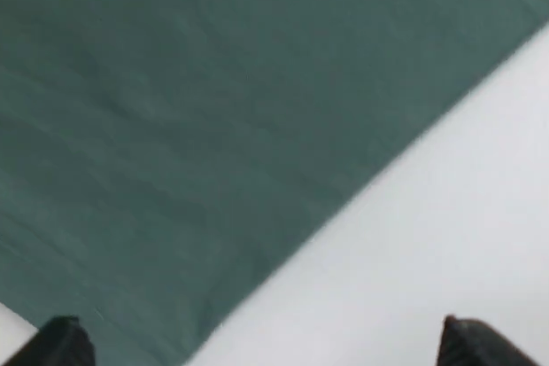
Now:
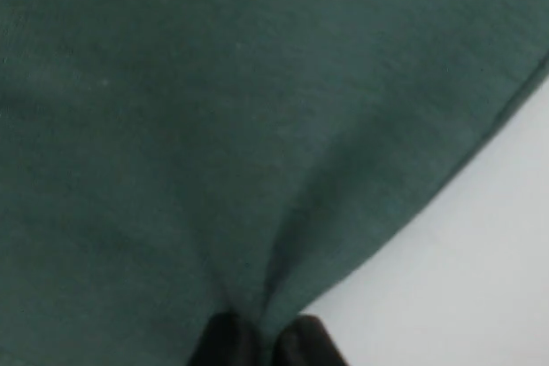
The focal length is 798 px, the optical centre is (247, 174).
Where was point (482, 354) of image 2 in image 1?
out of view
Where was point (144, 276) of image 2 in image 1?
[186, 288]
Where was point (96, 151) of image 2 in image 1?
[185, 214]
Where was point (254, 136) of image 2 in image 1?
[269, 224]
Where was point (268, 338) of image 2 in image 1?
on the gripper
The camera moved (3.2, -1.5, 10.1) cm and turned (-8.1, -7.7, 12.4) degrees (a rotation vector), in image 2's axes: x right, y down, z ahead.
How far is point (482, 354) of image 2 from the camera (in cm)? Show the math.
Match in image 1: out of view, so can't triangulate
Estimated depth ≈ 12.9 cm
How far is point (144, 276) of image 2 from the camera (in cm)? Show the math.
Match in image 1: (186, 288)
Lens distortion: small
Corrected for the turn = (186, 288) rotated by (8.1, 7.7, -12.4) degrees = (306, 174)
Shift in x = 306 - 144 = 162 px
Pixels from centre = 306 - 247 = 59 px
Depth = (focal length × move right - pixels from centre × move ahead) / shift = (798 × 3.2 - 59 × 10.1) / 162 = (2553.6 - 595.9) / 162 = 1957.7 / 162 = 12.1 cm
